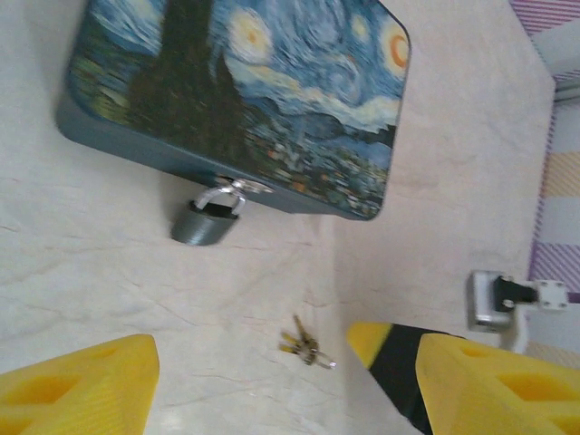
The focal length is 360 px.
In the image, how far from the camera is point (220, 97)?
0.490ft

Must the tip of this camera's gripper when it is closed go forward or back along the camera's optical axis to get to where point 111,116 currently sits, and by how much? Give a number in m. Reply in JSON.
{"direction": "forward", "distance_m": 0.031}

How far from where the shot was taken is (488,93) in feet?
1.54

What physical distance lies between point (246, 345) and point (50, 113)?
0.18m

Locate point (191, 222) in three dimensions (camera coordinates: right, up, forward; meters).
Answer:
(-0.052, -0.002, 0.197)

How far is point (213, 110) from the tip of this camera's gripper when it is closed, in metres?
0.10

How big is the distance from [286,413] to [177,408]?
0.305 feet

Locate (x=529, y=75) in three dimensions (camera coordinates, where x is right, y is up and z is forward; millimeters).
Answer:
(390, 228, 560)

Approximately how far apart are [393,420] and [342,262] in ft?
0.62

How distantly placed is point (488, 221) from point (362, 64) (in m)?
0.38

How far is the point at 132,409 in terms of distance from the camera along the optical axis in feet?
0.26

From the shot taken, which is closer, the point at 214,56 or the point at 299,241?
the point at 214,56

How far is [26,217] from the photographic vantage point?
170mm

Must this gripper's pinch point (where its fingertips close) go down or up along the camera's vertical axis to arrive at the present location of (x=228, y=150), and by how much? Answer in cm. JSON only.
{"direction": "up", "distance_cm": 6.4}

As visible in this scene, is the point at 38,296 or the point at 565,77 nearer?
the point at 38,296

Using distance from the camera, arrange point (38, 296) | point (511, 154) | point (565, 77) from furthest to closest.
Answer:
point (565, 77)
point (511, 154)
point (38, 296)

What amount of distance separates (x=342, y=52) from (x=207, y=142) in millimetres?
97

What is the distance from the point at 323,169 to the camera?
0.613 feet

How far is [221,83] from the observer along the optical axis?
14.9cm

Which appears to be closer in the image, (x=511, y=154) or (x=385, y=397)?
(x=385, y=397)

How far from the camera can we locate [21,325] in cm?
17.0

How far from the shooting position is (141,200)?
0.665 ft

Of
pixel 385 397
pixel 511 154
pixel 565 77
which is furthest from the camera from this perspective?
pixel 565 77

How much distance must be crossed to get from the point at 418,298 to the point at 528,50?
1.510 ft

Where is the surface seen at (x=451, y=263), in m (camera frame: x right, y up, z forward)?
(0.199, -0.053, 0.422)

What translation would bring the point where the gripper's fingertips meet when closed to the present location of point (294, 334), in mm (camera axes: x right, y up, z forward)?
(6, -55, 182)

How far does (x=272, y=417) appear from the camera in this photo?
26.5 centimetres
